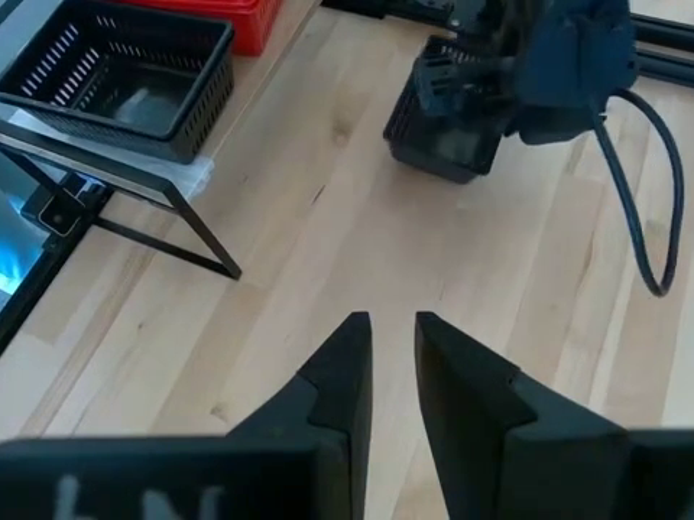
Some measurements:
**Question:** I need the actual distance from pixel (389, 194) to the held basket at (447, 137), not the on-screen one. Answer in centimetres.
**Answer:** 8.5

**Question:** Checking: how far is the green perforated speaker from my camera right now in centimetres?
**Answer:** Not in frame.

